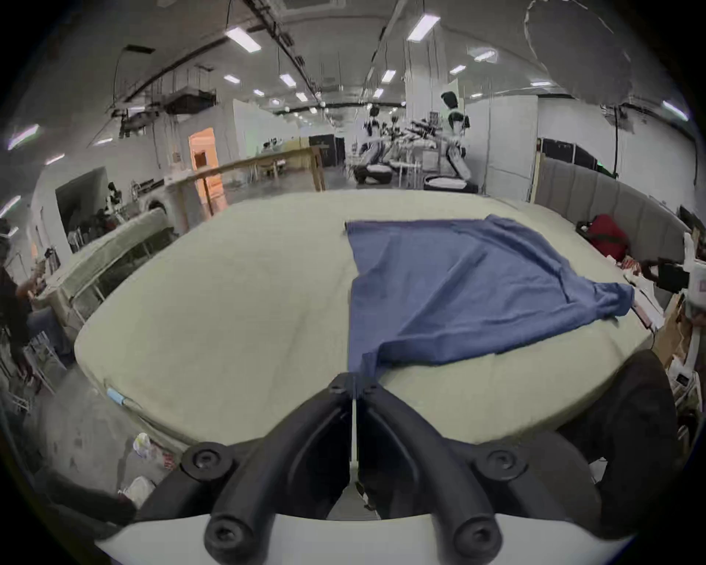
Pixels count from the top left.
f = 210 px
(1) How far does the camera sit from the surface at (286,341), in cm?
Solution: 26.3 centimeters.
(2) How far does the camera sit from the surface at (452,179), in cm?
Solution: 227.5 centimeters.
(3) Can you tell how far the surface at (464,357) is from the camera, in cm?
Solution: 21.1 centimeters.
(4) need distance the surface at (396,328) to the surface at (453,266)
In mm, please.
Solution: 183 millimeters.
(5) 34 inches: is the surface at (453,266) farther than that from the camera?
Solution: No.
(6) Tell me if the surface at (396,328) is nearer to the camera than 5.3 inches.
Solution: No.
